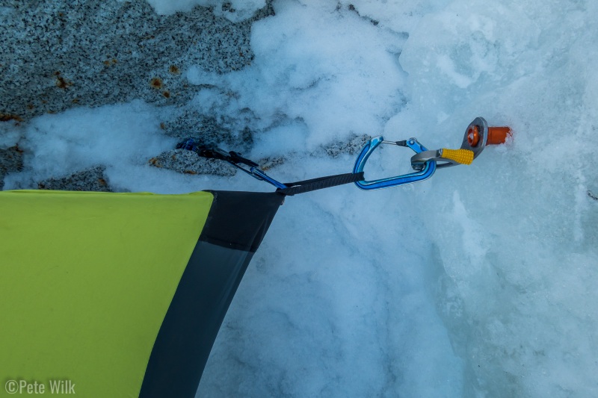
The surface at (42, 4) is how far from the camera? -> 747 mm
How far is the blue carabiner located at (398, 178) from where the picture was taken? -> 697 mm
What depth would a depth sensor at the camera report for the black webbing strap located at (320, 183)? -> 696 mm
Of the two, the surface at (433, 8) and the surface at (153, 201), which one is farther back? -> the surface at (433, 8)
